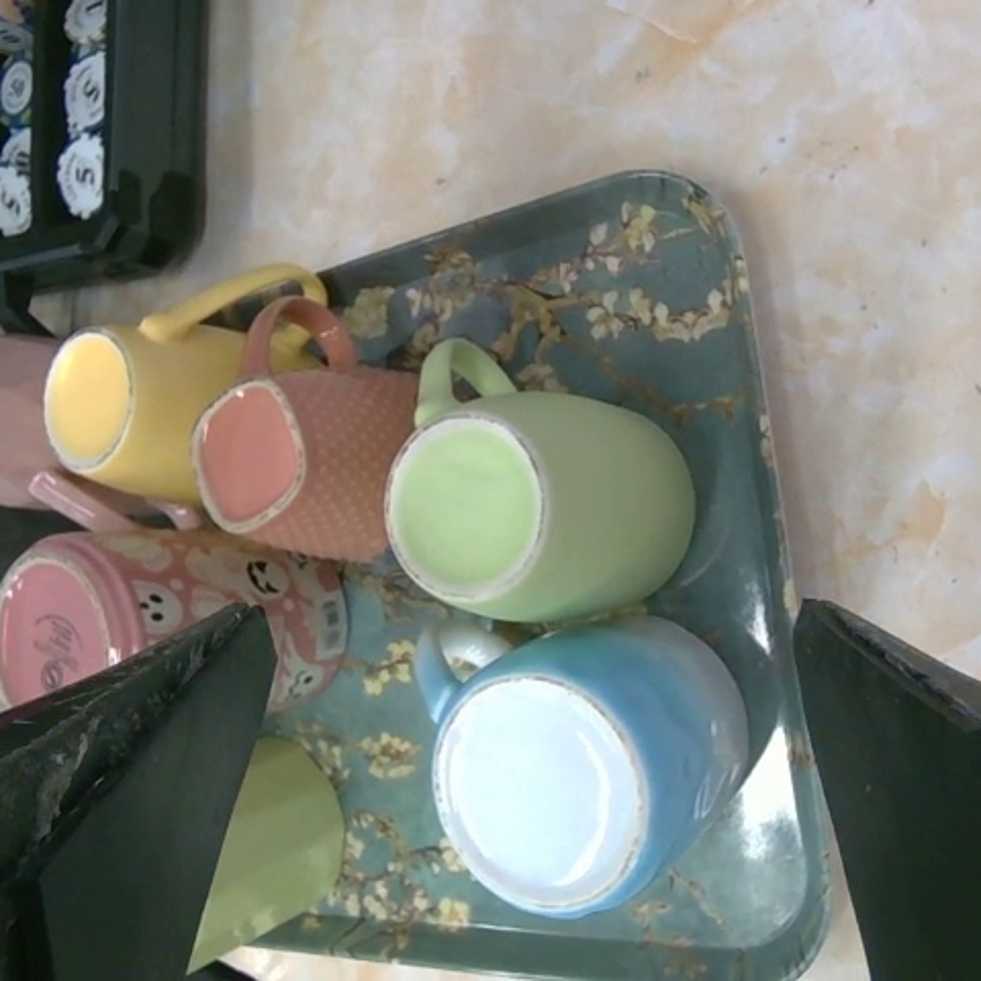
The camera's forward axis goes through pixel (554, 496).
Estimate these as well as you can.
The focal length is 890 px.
<question>With x right, y down, z forward as the camera axes, give the position of the handle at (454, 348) relative to the gripper's fingertips in cm.</question>
<answer>(-3.3, -7.5, 17.8)</answer>
<question>In cm, what are the coordinates of the mug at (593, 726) in a camera-aligned frame (x right, y down, z forward) whose origin is the gripper's fingertip point?</question>
<answer>(1.5, 4.6, 10.7)</answer>
